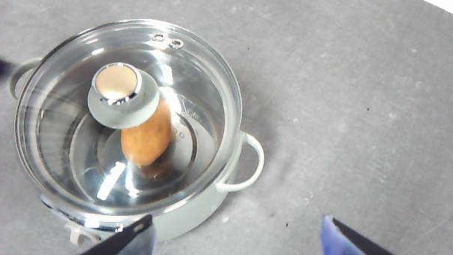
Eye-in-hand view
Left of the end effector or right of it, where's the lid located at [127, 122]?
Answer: left
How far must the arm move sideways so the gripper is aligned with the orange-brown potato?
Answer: left: 4.3 inches
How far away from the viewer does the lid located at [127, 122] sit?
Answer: 12.9 inches
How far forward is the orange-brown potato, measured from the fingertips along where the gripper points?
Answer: 10.1 inches
